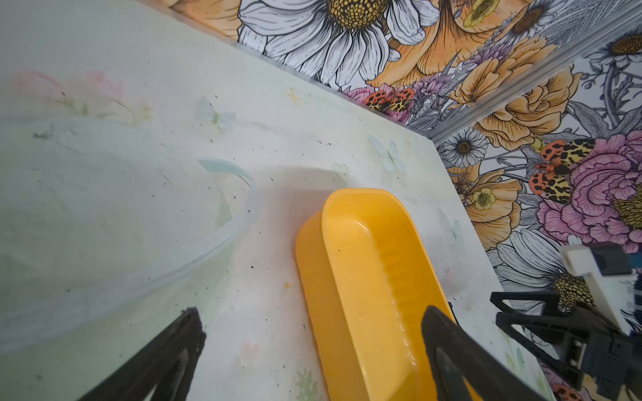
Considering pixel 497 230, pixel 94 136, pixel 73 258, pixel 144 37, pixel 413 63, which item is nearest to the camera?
pixel 73 258

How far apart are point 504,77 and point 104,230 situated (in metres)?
0.904

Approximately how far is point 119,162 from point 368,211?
10.60 inches

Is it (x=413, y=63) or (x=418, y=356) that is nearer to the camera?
(x=418, y=356)

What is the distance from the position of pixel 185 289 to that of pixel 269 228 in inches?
3.60

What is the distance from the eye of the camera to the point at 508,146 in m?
0.686

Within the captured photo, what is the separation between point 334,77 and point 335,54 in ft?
0.170

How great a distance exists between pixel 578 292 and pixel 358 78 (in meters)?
0.738

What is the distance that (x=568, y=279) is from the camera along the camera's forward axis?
576 millimetres

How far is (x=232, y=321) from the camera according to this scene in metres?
0.185

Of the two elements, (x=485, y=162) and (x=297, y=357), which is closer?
(x=297, y=357)

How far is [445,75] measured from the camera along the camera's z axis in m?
0.566

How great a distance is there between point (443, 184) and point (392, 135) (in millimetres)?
233

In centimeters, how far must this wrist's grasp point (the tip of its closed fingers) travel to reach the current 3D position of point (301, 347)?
14.3

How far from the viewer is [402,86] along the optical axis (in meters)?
0.560

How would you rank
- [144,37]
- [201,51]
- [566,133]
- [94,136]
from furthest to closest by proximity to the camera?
[566,133], [201,51], [144,37], [94,136]

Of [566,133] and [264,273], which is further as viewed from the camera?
[566,133]

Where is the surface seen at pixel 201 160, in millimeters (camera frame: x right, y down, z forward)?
(-114, -32, 228)

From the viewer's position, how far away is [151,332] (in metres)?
0.154

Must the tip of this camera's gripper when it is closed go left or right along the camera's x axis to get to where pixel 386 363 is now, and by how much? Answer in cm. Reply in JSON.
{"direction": "right", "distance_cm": 8.6}

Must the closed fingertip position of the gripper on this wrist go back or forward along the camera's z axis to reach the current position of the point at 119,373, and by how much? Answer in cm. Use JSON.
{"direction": "back", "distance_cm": 3.2}

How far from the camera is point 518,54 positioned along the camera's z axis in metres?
0.565

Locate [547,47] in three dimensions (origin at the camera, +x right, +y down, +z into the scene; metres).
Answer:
(0.596, -0.350, 0.572)

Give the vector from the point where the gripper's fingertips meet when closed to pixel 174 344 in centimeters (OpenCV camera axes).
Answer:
(-4.6, -0.3, -1.8)

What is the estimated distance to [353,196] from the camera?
26.1 centimetres

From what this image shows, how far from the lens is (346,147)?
41.0 centimetres

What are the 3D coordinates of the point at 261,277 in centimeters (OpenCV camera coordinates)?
(-5.0, 7.4, 21.4)
